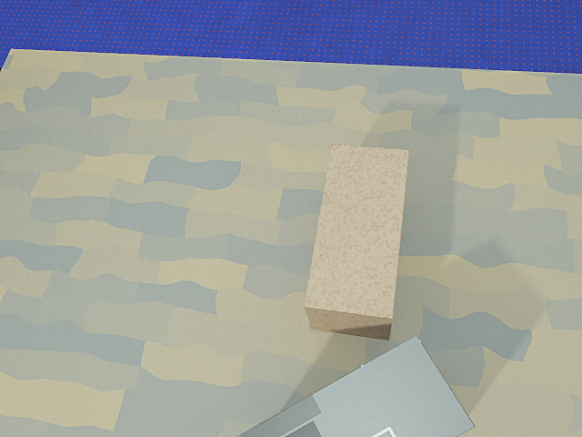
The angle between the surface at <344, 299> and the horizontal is 0 degrees.
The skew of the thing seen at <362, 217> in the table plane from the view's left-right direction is 80 degrees.
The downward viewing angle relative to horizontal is 64 degrees.
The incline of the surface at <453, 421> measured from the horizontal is 0 degrees.
